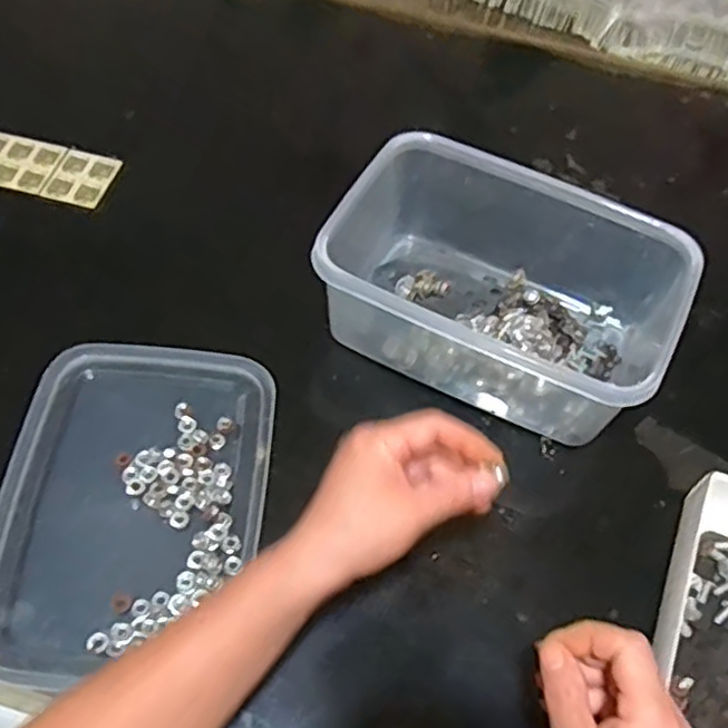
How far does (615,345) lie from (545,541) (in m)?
0.18

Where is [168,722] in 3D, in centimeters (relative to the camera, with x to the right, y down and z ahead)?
(-9.5, 17.5, 33.2)

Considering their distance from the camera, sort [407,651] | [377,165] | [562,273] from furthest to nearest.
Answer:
[562,273]
[377,165]
[407,651]

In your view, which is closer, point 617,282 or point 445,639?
point 445,639

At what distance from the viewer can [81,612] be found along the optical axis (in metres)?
0.42

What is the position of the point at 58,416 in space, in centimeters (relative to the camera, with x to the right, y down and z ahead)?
(-21.1, 3.8, 49.8)

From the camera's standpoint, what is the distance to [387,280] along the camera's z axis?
0.60 m

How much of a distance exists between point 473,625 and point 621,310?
0.29 metres

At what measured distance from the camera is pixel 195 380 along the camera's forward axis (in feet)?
1.72

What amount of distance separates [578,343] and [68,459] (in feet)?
1.25

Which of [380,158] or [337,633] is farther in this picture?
[380,158]

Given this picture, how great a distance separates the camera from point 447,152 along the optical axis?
57.3 cm

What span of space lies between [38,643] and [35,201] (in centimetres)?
37.7

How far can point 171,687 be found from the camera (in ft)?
1.10

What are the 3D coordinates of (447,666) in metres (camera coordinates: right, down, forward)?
(0.051, 0.186, 0.428)

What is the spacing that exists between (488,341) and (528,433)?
78 millimetres

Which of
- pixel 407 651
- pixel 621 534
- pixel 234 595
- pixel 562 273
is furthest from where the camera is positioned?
pixel 562 273

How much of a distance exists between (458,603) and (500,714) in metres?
0.07

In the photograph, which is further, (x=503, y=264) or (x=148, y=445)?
(x=503, y=264)

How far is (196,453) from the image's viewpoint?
1.614 feet

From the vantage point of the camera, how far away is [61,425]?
494 mm

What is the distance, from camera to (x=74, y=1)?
2.501 ft

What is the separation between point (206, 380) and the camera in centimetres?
52.5
